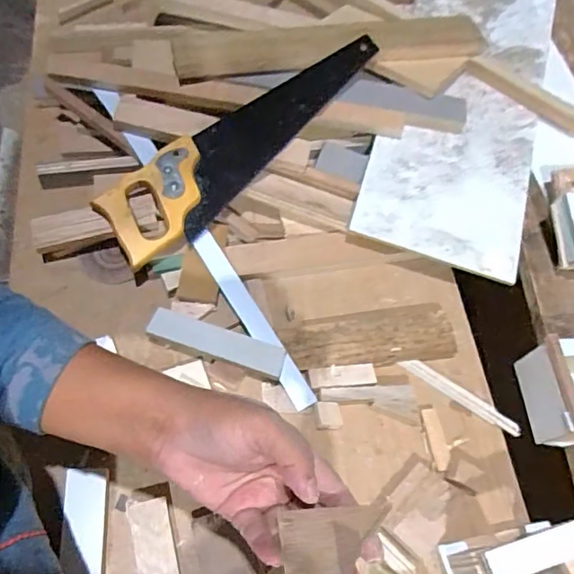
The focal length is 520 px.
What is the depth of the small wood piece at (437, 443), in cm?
53.8
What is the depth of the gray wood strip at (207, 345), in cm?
55.2
